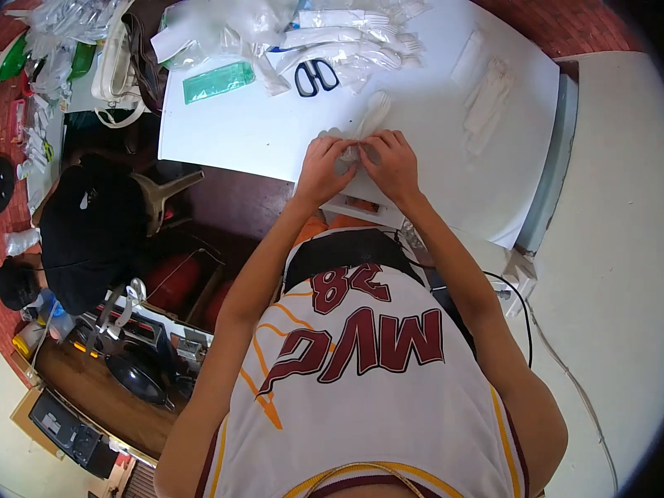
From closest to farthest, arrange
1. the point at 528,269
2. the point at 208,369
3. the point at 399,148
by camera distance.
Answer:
1. the point at 208,369
2. the point at 399,148
3. the point at 528,269

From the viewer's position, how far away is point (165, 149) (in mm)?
475

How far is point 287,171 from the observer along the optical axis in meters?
0.511

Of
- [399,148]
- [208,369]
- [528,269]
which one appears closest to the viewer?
[208,369]

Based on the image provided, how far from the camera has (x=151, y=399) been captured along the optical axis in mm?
799

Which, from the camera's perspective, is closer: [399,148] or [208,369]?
[208,369]

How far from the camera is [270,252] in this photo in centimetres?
41.6

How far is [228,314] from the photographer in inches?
14.17

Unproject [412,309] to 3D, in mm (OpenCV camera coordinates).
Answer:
(102, 76, 304)

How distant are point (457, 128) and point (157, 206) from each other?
3.935 ft

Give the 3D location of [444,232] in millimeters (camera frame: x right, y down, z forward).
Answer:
(196, -29, 412)

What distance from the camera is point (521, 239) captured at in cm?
57.5

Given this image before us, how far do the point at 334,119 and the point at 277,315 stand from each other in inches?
14.81

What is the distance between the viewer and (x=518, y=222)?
0.551 meters

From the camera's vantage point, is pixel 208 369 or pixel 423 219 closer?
pixel 208 369

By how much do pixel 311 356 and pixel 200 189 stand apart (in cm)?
140.9

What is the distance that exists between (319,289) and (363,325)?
4.74 inches

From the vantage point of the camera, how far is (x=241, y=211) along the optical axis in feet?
4.644

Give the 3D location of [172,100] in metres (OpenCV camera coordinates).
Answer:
(-0.347, -0.336, 0.415)

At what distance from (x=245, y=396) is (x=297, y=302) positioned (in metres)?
0.168

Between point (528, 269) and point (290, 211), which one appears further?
point (528, 269)

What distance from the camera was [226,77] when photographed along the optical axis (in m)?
0.403

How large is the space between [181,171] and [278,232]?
1.281 metres
